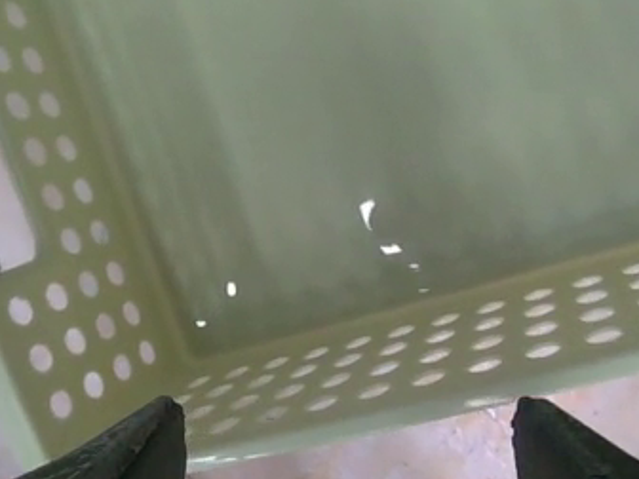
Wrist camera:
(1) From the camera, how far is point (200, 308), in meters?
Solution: approx. 0.279 m
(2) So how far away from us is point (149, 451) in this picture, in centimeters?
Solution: approx. 11.9 cm
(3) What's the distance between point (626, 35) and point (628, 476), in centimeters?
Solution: approx. 16.5 cm
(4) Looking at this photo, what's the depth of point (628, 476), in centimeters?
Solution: approx. 9.5 cm
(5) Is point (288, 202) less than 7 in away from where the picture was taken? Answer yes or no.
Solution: no
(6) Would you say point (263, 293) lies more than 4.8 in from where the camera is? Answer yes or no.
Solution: yes
